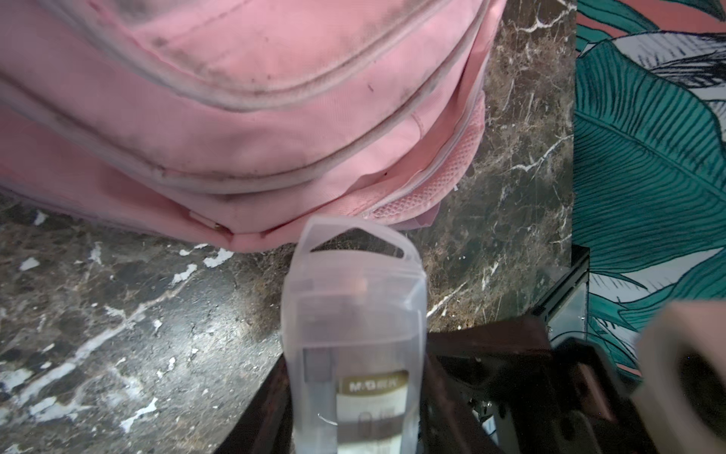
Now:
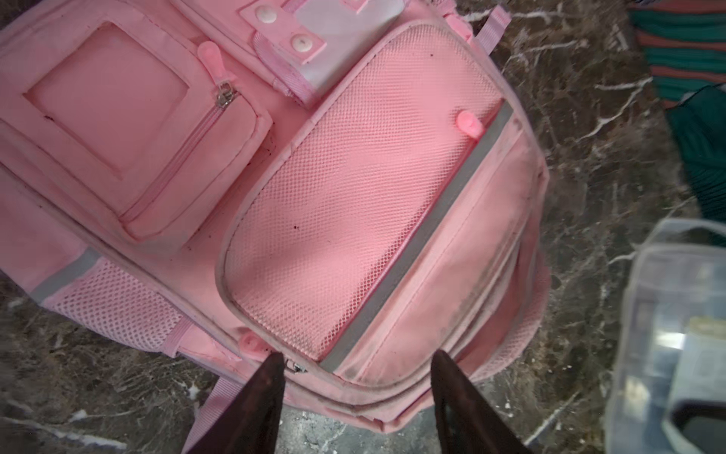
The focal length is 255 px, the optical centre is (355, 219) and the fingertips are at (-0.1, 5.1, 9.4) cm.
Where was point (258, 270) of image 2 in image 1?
out of view
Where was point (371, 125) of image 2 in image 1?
out of view
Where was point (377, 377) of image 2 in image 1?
[212, 62]
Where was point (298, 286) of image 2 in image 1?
out of view
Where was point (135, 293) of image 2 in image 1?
out of view
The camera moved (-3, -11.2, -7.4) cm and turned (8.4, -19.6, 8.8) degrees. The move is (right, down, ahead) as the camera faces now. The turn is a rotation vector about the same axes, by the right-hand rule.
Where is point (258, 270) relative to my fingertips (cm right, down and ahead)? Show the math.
Match in image 1: out of view, so can't triangulate
Depth by eye ≈ 14.3 cm
Right of the camera ≈ -5.4 cm
Down from the camera ≈ 2.7 cm
From the fingertips = (right, down, depth) − fingertips = (-5.4, 2.7, 14.3) − (-0.1, 5.1, 9.4) = (-5.3, -2.4, 4.9) cm
Between the fingers? no
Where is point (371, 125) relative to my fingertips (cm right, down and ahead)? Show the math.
Match in image 1: out of view, so can't triangulate
Depth by eye ≈ 16.4 cm
Right of the camera ≈ 1.0 cm
Down from the camera ≈ -5.6 cm
From the fingertips = (right, down, depth) − fingertips = (1.0, -5.6, 16.4) − (-0.1, 5.1, 9.4) = (1.1, -10.7, 7.0) cm
Between the fingers? no
